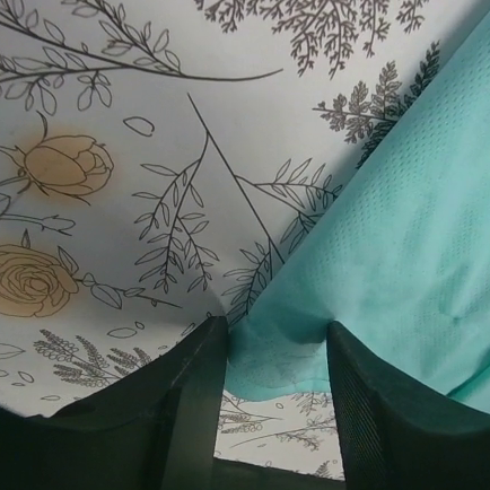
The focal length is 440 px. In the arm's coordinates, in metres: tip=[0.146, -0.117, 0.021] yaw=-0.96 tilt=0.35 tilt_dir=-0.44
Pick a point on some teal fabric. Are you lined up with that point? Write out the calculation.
Teal fabric: pixel (480, 253)
Spot straight below the gripper: (272, 328)
Gap right in the picture ≈ 0.075 m
Gap up in the picture ≈ 0.017 m
Picture right, in the arm's axes = (cos(yaw), sin(yaw)) = (cos(-0.96), sin(-0.96)) = (0.574, -0.819)
Picture up, in the arm's axes = (-sin(yaw), cos(yaw)) = (0.819, 0.574)
Move = gap right × picture right + gap up × picture up = 0.075 × (0.574, -0.819) + 0.017 × (0.819, 0.574) = (0.057, -0.052) m
Target = tip + move = (0.146, -0.117) + (0.057, -0.052) = (0.203, -0.169) m
Distance to move = √(0.057² + (-0.052)²) = 0.077 m
Lined up (within 0.02 m)? 0.077 ≥ 0.02, so no
